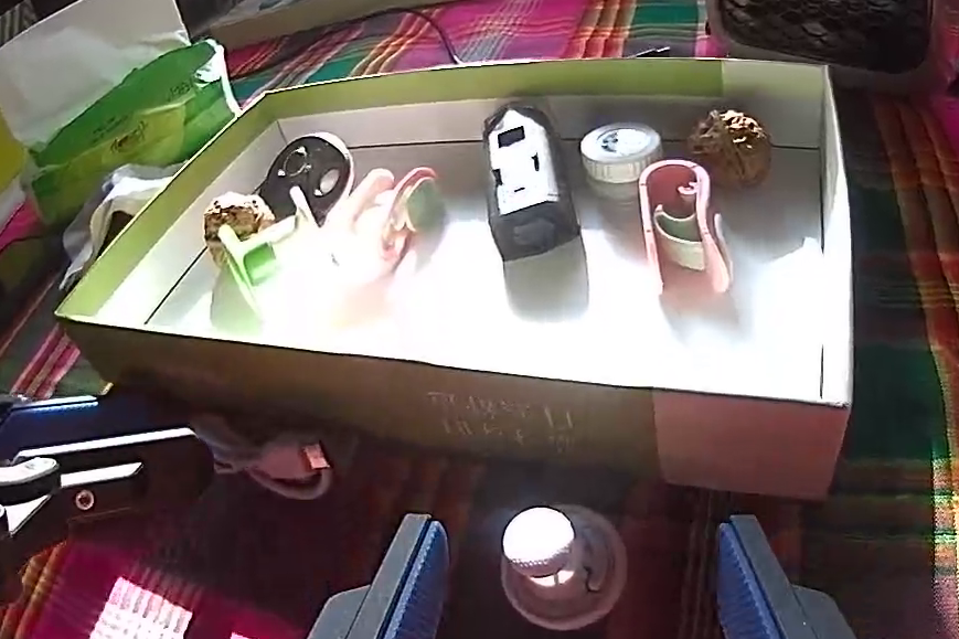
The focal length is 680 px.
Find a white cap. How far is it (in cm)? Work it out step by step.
Location: (618, 150)
Opposite edges: (582, 159), (661, 151)
Size in the image = √((661 - 582)² + (159 - 151)²) = 79 px
Actual size ≈ 2.5 cm
Distance from the camera = focal length × actual size / size in the image = 680 × 2.5 / 79 = 21.5 cm
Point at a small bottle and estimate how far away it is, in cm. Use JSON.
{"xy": [563, 568], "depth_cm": 11.6}
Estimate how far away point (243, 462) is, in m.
0.170
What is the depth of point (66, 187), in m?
0.283
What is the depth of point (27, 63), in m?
0.257
